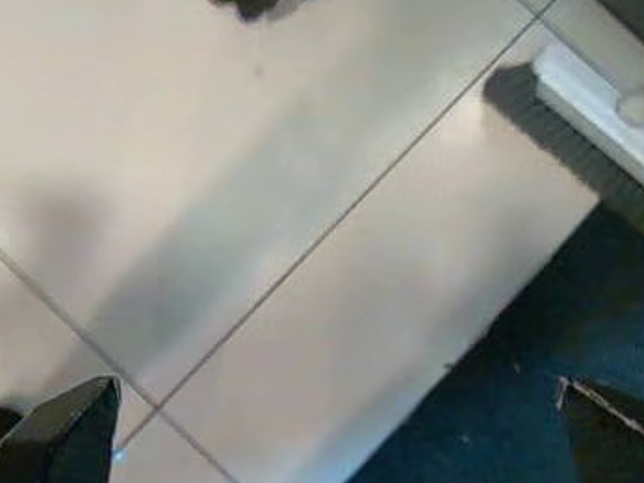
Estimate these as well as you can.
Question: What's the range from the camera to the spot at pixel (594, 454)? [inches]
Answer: Depth: 4in.

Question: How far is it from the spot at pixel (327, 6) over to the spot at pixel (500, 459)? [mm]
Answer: Roughly 460mm in a straight line.

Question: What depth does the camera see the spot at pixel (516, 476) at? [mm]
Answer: About 671mm from the camera.

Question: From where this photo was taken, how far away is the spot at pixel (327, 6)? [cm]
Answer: Roughly 77cm from the viewpoint.

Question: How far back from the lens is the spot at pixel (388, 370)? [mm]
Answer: 692mm.

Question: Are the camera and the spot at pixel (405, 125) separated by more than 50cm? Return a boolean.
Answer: true

